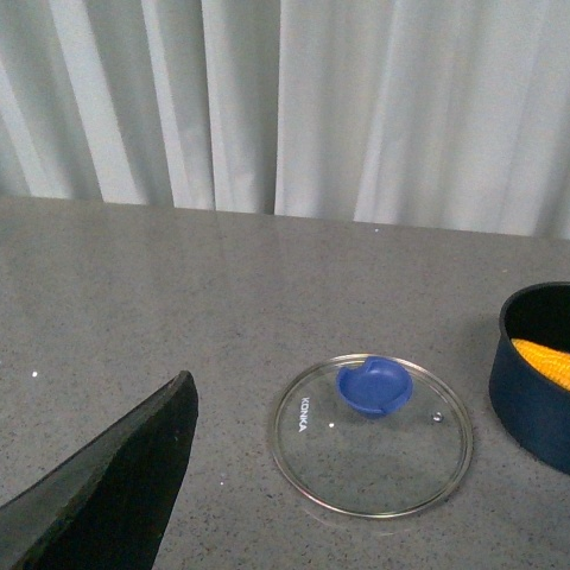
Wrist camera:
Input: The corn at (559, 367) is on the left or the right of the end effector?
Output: Right.
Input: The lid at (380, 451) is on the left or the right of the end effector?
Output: Right.
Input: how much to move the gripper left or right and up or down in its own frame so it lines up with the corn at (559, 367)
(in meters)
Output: Right: 0.170 m, down: 0.173 m.
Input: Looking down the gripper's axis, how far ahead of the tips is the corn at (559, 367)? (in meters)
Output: Approximately 0.221 m.
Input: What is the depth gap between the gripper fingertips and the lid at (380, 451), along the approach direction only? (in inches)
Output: Approximately 7.4 in.
